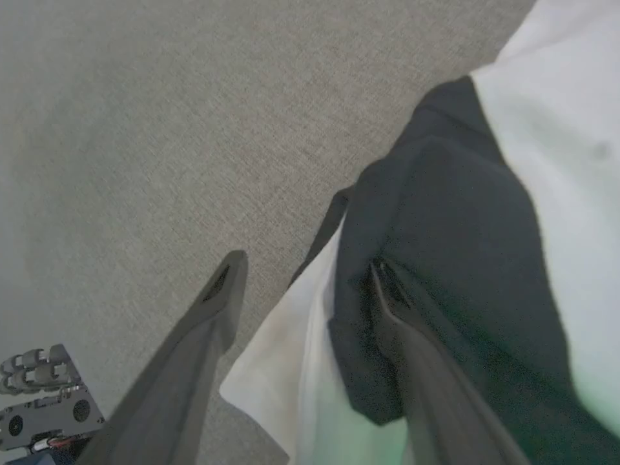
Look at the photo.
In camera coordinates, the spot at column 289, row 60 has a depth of 17.9 centimetres.
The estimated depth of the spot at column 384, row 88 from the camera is 15.8 centimetres.
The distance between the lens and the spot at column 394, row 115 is 15.3 centimetres.
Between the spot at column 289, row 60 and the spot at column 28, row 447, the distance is 60.1 centimetres.
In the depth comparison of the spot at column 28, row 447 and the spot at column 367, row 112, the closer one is the spot at column 367, row 112.
